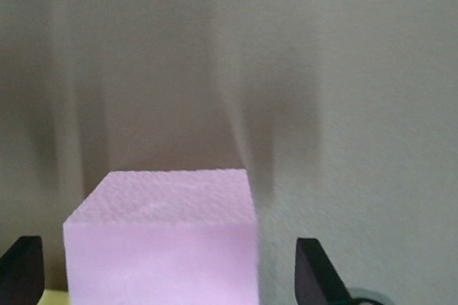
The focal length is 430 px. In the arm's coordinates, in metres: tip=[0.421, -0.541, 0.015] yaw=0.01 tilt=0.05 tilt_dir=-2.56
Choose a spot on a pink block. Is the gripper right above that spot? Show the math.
Pink block: pixel (162, 264)
Going straight down, the gripper lands at: (169, 261)
Gap right in the picture: about 0.002 m
Gap up in the picture: about 0.016 m
Picture right, in the arm's axes = (cos(yaw), sin(yaw)) = (cos(0.01), sin(0.01)) = (1.000, 0.010)
Picture up, in the arm's axes = (-sin(yaw), cos(yaw)) = (-0.010, 1.000)
Move = gap right * picture right + gap up * picture up = 0.002 * (1.000, 0.010) + 0.016 * (-0.010, 1.000) = (0.002, 0.016) m
New position = tip + move = (0.421, -0.541) + (0.002, 0.016) = (0.423, -0.525) m
Distance to move = sqrt(0.002^2 + 0.016^2) = 0.016 m
Lined up (within 0.02 m)? 0.016 < 0.02, so yes
